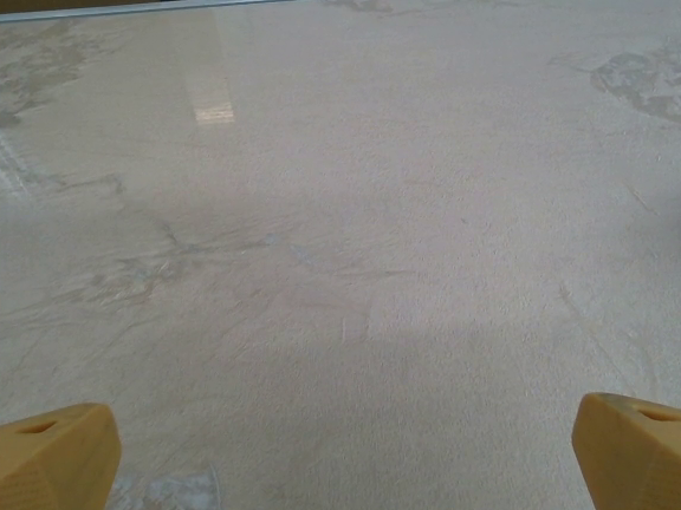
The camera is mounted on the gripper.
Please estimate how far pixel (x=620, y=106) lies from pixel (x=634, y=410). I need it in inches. 9.7 inches
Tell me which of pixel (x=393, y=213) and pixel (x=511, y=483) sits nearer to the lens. Pixel (x=511, y=483)
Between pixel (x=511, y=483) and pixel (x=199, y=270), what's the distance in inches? 5.7 inches
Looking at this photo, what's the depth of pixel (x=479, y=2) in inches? 14.0 inches
